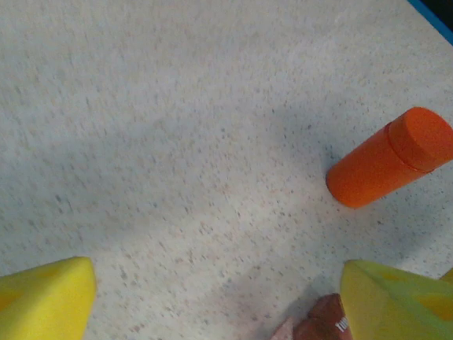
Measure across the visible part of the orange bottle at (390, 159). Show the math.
Physical size ≈ 5.0 cm
Edges: (375, 133), (405, 183)
Size in the image = √((405 − 375)² + (183 − 133)²) = 58 px
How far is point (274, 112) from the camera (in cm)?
35.7
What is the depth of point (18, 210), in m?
0.240
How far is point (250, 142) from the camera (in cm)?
32.8
